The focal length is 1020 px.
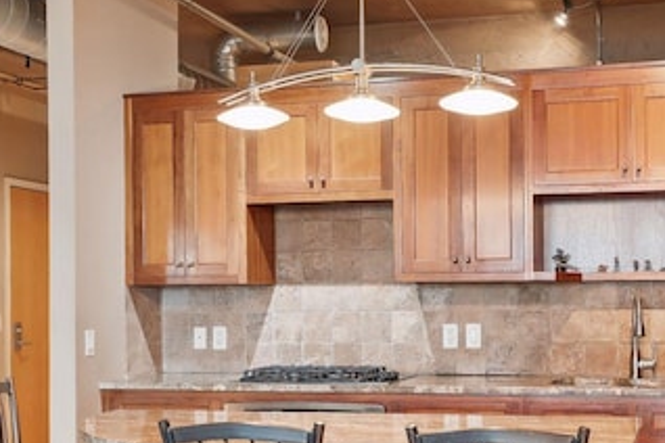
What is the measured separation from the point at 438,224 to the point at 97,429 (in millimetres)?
2323

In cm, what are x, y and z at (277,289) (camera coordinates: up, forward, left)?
(-37, 562, 30)

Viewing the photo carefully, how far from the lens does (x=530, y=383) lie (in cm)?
467

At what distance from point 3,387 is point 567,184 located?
2636mm

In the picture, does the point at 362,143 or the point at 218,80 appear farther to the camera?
the point at 218,80

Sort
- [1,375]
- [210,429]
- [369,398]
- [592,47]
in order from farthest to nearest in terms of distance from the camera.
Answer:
[1,375]
[592,47]
[369,398]
[210,429]

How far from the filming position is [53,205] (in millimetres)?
4892

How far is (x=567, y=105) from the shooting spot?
4789mm

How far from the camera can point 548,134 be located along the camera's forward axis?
4.82m

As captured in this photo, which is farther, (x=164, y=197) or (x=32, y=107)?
(x=32, y=107)

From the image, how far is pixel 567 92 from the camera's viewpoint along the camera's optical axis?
4.79 meters

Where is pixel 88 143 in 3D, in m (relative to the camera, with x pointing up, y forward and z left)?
(0.37, 5.06, 1.16)

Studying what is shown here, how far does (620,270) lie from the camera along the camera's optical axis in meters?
4.97

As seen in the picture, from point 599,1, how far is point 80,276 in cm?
333

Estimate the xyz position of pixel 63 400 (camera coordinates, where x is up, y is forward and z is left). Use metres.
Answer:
(-0.83, 4.79, 1.24)

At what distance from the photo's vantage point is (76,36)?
16.3 feet

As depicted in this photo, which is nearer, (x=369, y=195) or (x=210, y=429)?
(x=210, y=429)

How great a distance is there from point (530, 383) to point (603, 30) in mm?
2565

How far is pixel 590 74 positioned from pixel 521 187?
2.00 ft

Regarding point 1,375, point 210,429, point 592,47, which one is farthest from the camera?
point 1,375

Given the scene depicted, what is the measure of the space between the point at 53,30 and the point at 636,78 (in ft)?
8.92

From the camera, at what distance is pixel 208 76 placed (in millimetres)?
6386

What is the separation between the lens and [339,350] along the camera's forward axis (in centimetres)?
547
